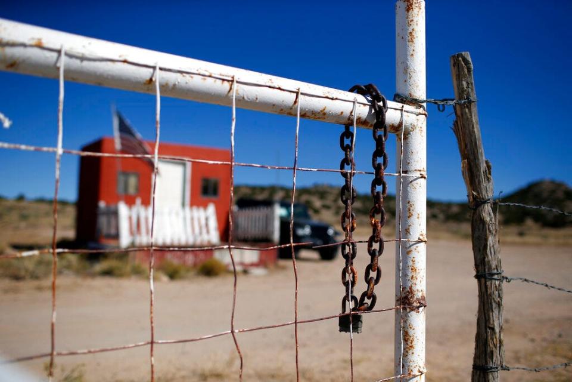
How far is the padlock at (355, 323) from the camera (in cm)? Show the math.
Endpoints: (338, 323), (362, 323)
True size ≈ 10.5 cm
Size in pixels = 362 - 338 = 24 px
Focal length ≈ 470 px
Distance from the camera = focal length · true size / size in pixels = 470 · 10.5 / 24 = 205.6 cm
